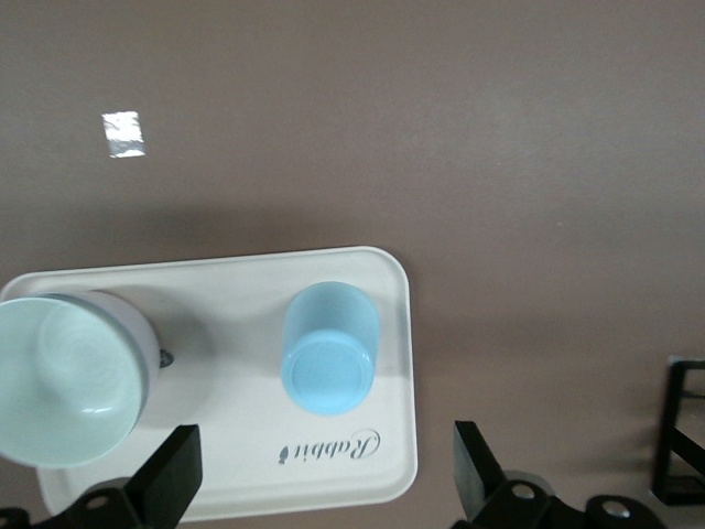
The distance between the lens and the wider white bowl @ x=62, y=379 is 32.2 cm.
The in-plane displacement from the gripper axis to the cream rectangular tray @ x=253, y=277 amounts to 6.8 cm left and 4.2 cm up.
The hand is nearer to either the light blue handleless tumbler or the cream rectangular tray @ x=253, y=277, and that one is the light blue handleless tumbler.
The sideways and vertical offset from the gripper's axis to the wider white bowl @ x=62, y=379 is 21.3 cm left and 3.5 cm down.
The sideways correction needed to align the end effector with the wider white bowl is 21.3 cm left.
